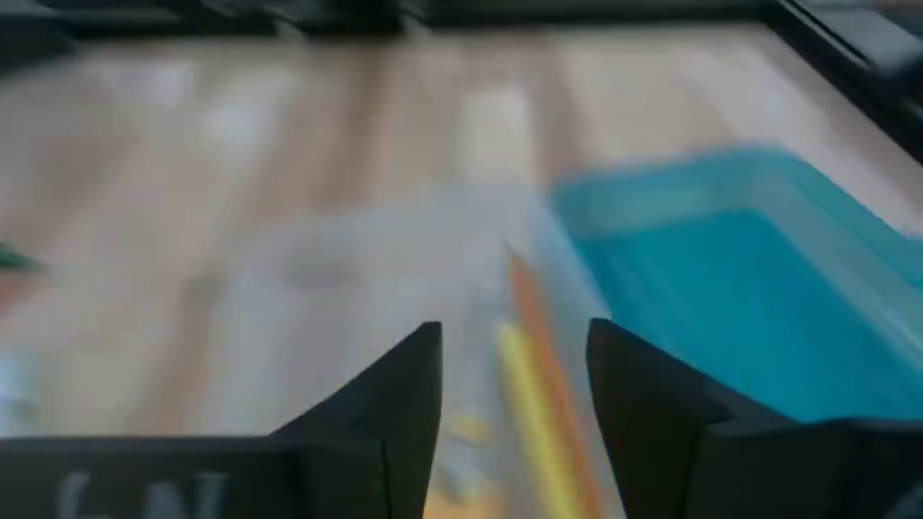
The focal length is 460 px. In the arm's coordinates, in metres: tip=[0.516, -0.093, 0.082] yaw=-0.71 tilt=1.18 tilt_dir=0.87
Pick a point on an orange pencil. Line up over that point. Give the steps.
Orange pencil: at (524, 294)
Going straight down, the gripper lands at: (501, 480)
Gap right in the image ≈ 0.015 m
Gap up in the image ≈ 0.084 m
Image right, in the arm's axes = (cos(yaw), sin(yaw)) = (cos(-0.71), sin(-0.71)) = (0.758, -0.652)
Image up, in the arm's axes = (-sin(yaw), cos(yaw)) = (0.652, 0.758)
Move = gap right · image right + gap up · image up = 0.015 · (0.758, -0.652) + 0.084 · (0.652, 0.758) = (0.066, 0.054) m
Goal = tip + move = (0.516, -0.093) + (0.066, 0.054) = (0.582, -0.039) m
Length of the move = √(0.066² + 0.054²) = 0.085 m
Already lined up (within 0.02 m)? 0.085 ≥ 0.02, so no
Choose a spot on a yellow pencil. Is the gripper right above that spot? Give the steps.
Yellow pencil: at (530, 411)
Going straight down, the gripper lands at: (501, 480)
Gap right in the image ≈ 0.012 m
Gap up in the image ≈ 0.025 m
Image right, in the arm's axes = (cos(yaw), sin(yaw)) = (cos(-0.71), sin(-0.71)) = (0.758, -0.652)
Image up, in the arm's axes = (-sin(yaw), cos(yaw)) = (0.652, 0.758)
Move = gap right · image right + gap up · image up = 0.012 · (0.758, -0.652) + 0.025 · (0.652, 0.758) = (0.025, 0.011) m
Goal = tip + move = (0.516, -0.093) + (0.025, 0.011) = (0.541, -0.082) m
Length of the move = √(0.025² + 0.011²) = 0.027 m
Lined up (within 0.02 m)? 0.027 ≥ 0.02, so no
